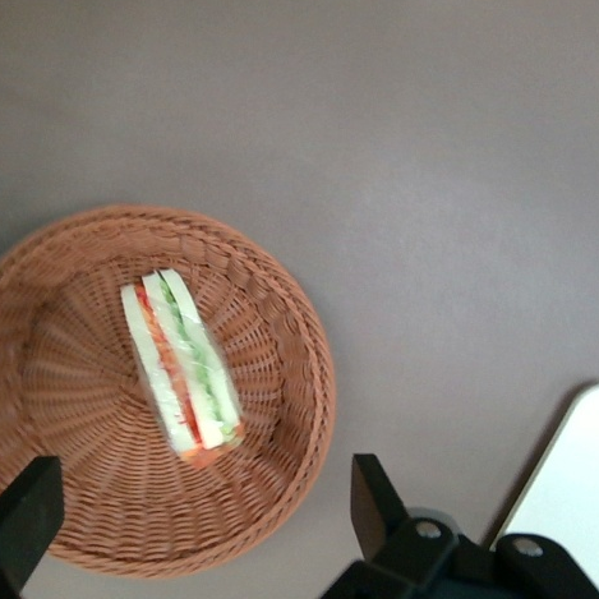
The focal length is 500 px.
Is less or more of the sandwich found on the photo's left half than on its right half?
(A) more
(B) less
-> (A) more
Suppose the left side of the image were blacked out. Would the sandwich be hidden?
(A) no
(B) yes
-> (B) yes
